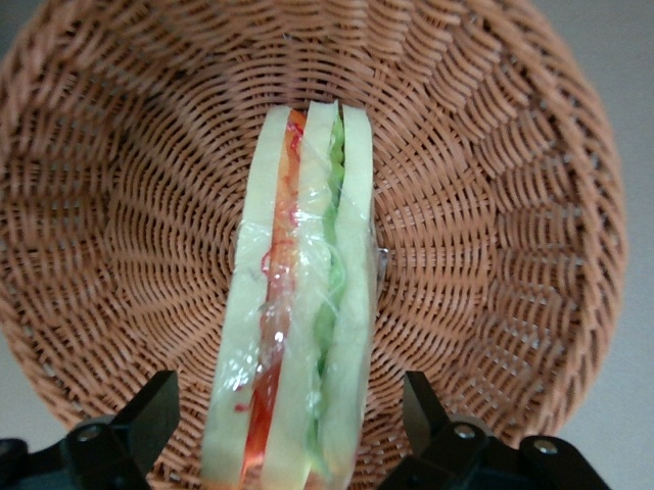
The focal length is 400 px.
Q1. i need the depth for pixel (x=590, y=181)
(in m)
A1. around 0.153 metres

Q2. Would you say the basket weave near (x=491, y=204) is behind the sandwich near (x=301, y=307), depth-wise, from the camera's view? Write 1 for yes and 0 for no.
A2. 1

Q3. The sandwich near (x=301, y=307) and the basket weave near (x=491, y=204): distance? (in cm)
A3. around 11.4 centimetres

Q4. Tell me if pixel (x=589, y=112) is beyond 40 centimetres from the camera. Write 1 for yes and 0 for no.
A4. 0

